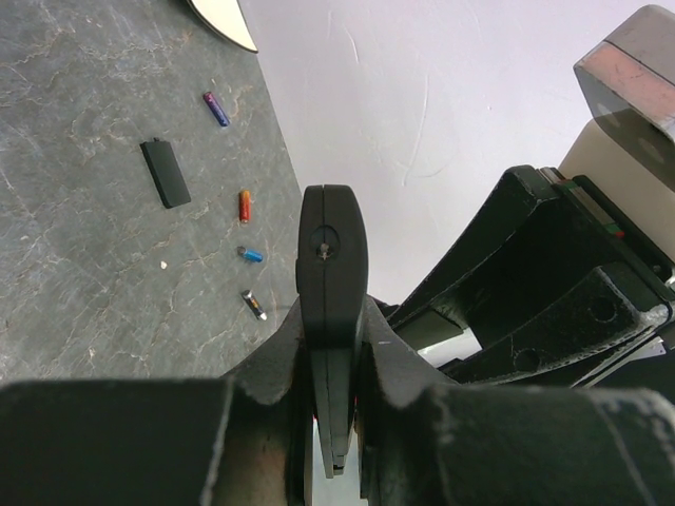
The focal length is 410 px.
<question>Is the flat black cover @ x=165, y=174 further back in the scene than the black remote control @ x=329, y=265? (yes/no)</question>
<answer>Yes</answer>
<question>I need to know if pixel x=380, y=209 is closer than 400 millimeters to the camera. (yes/no)</question>
<answer>No</answer>
<question>Quick one: pixel x=268, y=254 or pixel x=114, y=255, which is farther out from the camera?</question>
<answer>pixel x=268, y=254</answer>
